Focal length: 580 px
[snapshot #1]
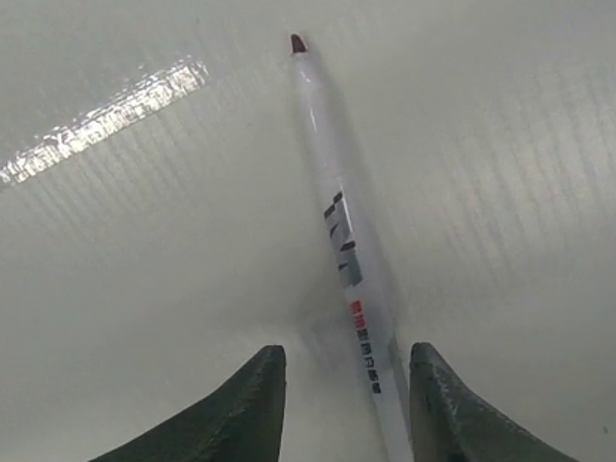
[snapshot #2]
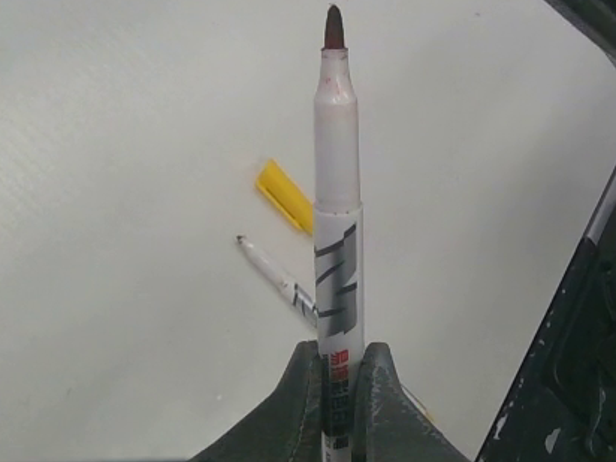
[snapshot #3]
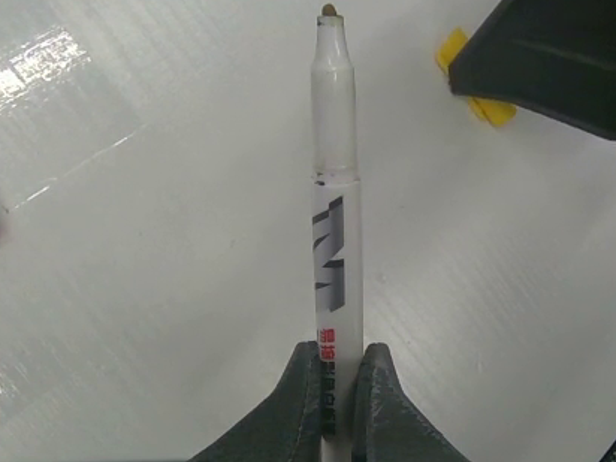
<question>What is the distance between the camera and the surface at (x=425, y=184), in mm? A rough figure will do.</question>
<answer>about 222 mm</answer>
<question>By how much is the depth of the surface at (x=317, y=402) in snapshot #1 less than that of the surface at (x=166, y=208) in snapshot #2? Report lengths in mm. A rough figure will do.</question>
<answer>90 mm</answer>
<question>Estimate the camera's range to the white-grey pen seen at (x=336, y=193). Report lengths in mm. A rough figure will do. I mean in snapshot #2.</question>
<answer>about 106 mm</answer>
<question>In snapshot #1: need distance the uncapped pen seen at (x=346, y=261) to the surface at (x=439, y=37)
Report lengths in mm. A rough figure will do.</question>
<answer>about 60 mm</answer>
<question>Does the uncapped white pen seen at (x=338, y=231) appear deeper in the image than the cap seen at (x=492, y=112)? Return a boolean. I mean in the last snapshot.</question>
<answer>false</answer>
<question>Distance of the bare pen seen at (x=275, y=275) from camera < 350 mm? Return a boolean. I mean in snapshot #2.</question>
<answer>true</answer>
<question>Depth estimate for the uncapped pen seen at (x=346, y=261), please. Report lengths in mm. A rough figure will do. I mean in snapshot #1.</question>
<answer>about 154 mm</answer>
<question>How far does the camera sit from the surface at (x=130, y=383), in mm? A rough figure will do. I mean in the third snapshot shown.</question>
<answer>about 184 mm</answer>
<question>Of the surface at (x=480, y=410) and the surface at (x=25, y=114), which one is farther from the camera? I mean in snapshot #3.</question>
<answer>the surface at (x=480, y=410)</answer>
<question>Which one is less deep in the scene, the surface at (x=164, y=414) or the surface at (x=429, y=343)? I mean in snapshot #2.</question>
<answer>the surface at (x=164, y=414)</answer>
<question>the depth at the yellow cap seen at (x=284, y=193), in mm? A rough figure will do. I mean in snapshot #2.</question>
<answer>about 284 mm</answer>
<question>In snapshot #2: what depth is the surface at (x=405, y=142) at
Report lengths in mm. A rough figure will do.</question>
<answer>about 348 mm</answer>
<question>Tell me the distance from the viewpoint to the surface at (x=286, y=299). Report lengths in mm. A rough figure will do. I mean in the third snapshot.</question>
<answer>about 201 mm</answer>
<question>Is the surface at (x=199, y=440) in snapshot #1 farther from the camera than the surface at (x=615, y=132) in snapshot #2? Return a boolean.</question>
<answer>false</answer>
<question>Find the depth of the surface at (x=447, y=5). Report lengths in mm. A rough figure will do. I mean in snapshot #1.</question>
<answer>about 136 mm</answer>
